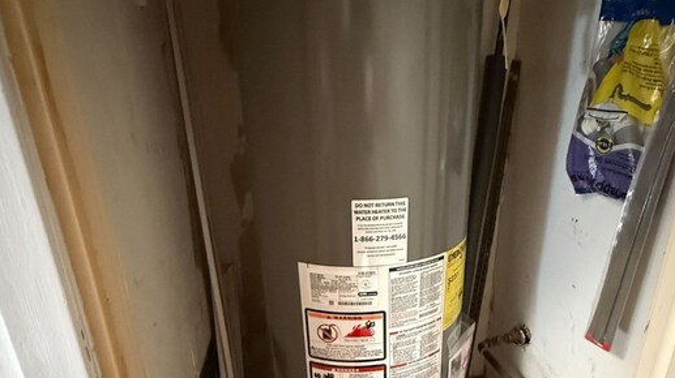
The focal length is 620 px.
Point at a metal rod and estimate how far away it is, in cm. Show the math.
Position in the image: (492, 192)
Endpoints: (471, 317), (516, 59)
Size in pixels = √((516 - 471)² + (317 - 59)²) = 262 px
Real size ≈ 70.2 cm
Distance from the camera = focal length · real size / size in pixels = 620 · 70.2 / 262 = 166.1 cm
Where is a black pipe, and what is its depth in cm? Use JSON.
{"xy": [495, 103], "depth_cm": 141.1}
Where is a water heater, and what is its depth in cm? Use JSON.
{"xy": [355, 134], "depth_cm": 109.9}
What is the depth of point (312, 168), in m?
1.134
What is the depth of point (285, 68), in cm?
107.7
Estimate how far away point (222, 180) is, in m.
1.672
